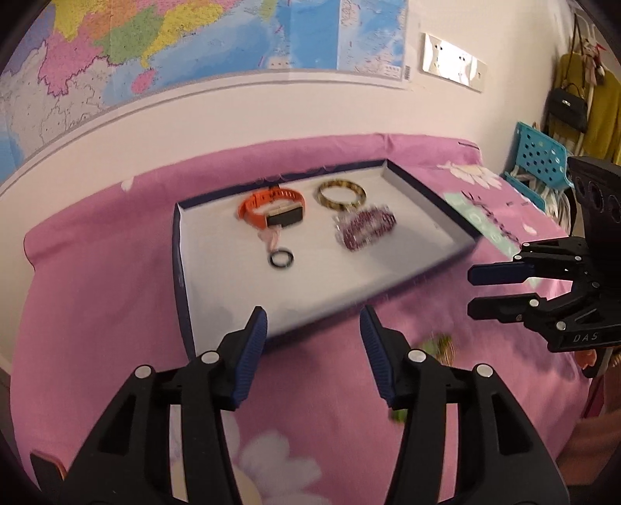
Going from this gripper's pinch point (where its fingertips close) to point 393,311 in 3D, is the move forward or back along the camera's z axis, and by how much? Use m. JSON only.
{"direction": "forward", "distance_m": 0.056}

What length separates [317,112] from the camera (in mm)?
329

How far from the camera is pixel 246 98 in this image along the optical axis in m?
0.273

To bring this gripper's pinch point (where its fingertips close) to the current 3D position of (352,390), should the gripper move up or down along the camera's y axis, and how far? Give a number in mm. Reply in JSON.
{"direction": "down", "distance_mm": 61}

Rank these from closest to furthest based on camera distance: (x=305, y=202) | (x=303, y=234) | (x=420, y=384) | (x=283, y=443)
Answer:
(x=420, y=384)
(x=283, y=443)
(x=303, y=234)
(x=305, y=202)

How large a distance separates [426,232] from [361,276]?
112 millimetres

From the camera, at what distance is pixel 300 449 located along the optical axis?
0.111 meters

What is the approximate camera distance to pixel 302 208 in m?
0.247

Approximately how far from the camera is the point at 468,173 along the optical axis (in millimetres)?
411

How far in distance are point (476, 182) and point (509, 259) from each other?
21.9 cm

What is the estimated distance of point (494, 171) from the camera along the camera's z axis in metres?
0.651

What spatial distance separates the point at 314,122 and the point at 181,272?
297mm

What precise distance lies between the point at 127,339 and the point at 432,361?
22.1cm

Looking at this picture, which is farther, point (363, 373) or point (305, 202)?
point (305, 202)

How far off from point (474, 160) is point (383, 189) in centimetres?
41.6

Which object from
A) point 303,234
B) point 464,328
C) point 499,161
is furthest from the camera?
point 499,161

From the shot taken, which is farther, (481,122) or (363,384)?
(481,122)

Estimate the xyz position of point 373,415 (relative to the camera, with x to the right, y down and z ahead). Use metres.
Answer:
(0.041, 0.109, 0.128)

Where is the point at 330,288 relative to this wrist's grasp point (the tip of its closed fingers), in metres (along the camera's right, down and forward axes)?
(0.015, -0.003, 0.071)

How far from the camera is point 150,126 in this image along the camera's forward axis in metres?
0.237

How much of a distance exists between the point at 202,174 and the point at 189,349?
25.4 cm

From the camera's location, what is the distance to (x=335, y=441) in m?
0.115

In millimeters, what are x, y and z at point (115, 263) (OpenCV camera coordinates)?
(-229, 15, 207)

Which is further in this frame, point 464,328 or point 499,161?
point 499,161

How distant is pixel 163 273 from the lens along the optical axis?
204 millimetres

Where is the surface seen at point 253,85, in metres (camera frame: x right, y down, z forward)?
(-0.081, -0.227, 0.264)

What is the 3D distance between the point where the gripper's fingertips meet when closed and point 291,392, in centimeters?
6.2
